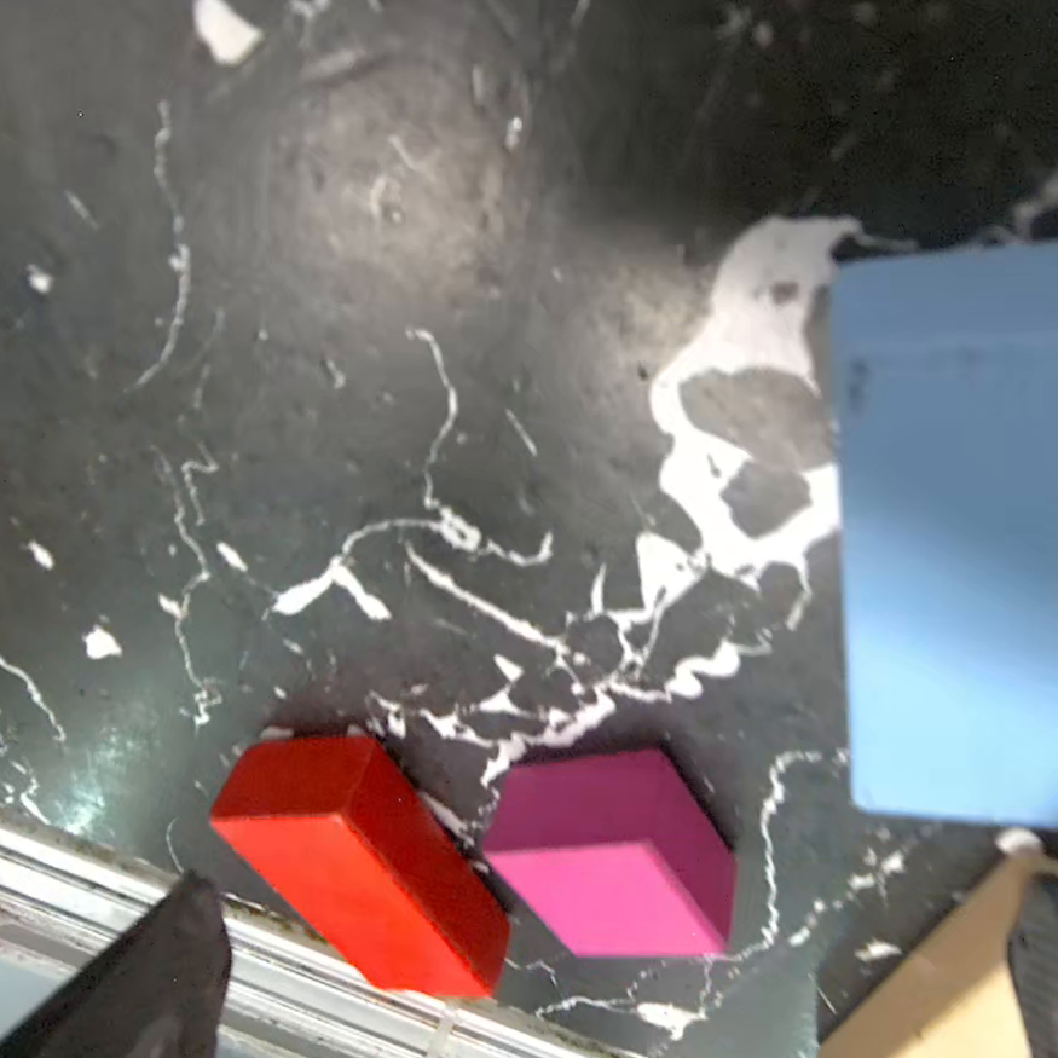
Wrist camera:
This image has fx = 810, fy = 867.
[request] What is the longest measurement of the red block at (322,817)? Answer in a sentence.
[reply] It measures roughly 2.6 inches.
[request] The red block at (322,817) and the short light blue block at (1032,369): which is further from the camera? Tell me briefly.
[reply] The red block.
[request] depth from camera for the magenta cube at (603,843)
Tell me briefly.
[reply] About 4.6 inches from the camera.
